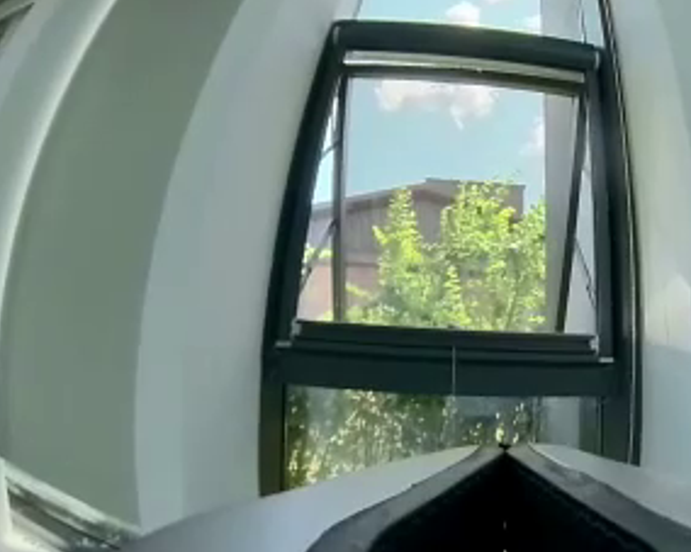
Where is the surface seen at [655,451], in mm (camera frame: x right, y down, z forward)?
(533, 344, 474)

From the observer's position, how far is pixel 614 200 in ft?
2.14

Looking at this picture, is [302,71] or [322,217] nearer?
[302,71]

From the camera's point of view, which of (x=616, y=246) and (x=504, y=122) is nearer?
(x=616, y=246)

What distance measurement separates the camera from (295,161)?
34.05 inches

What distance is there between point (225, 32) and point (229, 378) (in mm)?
629

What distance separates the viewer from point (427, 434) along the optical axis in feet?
2.71

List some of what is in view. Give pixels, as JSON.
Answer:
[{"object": "window", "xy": [448, 263]}]

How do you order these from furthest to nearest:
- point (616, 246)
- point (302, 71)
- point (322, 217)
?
point (322, 217) > point (302, 71) > point (616, 246)

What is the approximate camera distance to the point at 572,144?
0.86 metres

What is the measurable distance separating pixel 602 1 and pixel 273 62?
91.1 centimetres

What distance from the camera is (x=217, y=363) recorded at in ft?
2.09

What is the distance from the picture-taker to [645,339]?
0.55 meters

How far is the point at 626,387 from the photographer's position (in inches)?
22.38

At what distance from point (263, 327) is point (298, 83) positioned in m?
0.53

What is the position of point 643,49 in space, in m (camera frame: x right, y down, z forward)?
(0.600, -0.519, 0.543)

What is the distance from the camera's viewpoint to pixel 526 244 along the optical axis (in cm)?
88.8

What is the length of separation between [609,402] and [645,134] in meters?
0.60
